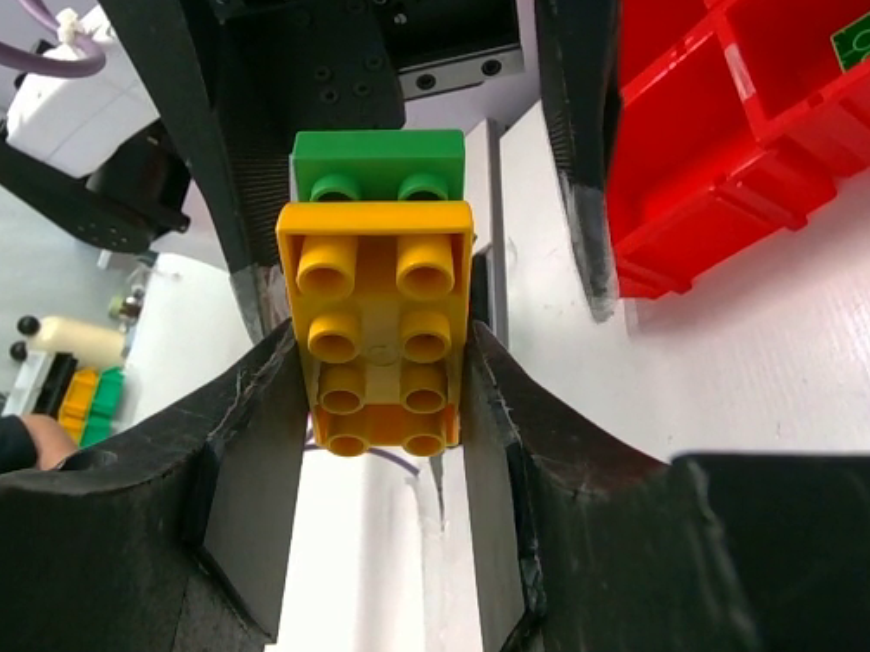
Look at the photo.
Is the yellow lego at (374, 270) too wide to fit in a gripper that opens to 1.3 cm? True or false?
true

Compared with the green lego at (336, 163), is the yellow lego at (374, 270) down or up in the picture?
down

